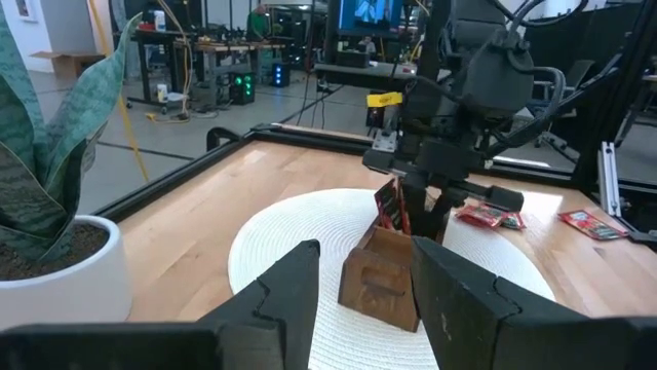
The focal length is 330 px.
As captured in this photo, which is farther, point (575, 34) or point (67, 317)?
point (575, 34)

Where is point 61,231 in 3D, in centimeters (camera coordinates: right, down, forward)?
(-20.2, 3.2, 24.5)

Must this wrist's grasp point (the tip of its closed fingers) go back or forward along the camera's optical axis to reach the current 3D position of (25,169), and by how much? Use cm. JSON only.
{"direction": "forward", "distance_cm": 9.8}

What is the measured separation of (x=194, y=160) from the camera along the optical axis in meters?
0.599

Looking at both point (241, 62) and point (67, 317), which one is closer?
point (67, 317)

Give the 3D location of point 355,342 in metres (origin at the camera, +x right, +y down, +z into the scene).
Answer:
(0.022, 0.137, 0.295)

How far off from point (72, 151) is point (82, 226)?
0.311 feet

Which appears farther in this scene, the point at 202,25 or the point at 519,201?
the point at 202,25

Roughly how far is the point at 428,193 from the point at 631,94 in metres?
0.487

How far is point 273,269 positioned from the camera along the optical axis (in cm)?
8.1

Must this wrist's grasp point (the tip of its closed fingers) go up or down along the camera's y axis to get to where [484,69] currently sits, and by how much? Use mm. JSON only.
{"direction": "up", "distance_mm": 131}

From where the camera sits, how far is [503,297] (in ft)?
0.213

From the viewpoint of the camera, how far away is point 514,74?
12.13 inches

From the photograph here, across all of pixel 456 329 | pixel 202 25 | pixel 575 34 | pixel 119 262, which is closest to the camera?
pixel 456 329

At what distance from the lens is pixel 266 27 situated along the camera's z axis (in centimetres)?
422.4

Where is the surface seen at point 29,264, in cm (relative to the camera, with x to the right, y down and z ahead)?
(-23.5, 5.9, 25.6)

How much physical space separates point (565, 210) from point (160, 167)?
2464mm

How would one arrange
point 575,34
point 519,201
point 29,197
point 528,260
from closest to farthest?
point 29,197 → point 519,201 → point 528,260 → point 575,34

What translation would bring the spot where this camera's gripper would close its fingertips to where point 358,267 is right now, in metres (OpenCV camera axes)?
(0.016, 0.056, 0.209)

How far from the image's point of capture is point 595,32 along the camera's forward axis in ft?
8.164

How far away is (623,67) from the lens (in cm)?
58.9

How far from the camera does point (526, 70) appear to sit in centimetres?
30.3

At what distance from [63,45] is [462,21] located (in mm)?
5113

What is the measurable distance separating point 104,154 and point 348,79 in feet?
7.480

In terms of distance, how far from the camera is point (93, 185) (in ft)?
6.852

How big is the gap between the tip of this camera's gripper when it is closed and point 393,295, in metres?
0.218

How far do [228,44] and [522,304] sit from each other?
4.168 metres
